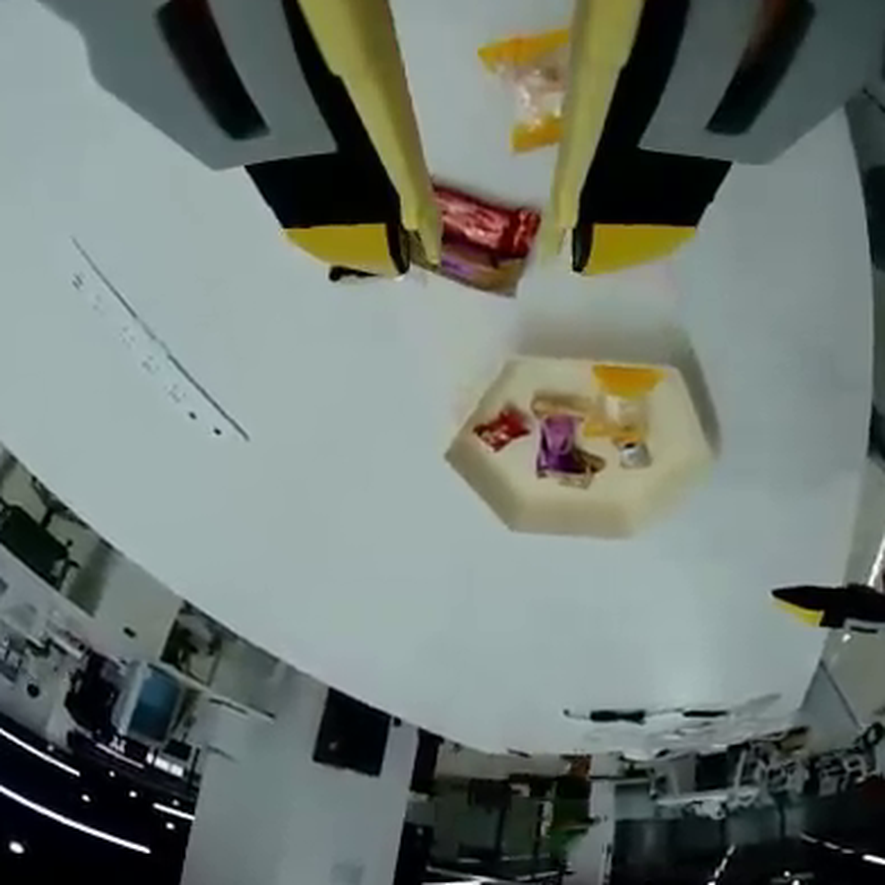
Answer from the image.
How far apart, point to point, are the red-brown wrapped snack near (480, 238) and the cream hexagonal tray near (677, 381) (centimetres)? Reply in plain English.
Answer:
Close to 16.3 centimeters.
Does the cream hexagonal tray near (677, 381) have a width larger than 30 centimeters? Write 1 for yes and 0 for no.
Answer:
0
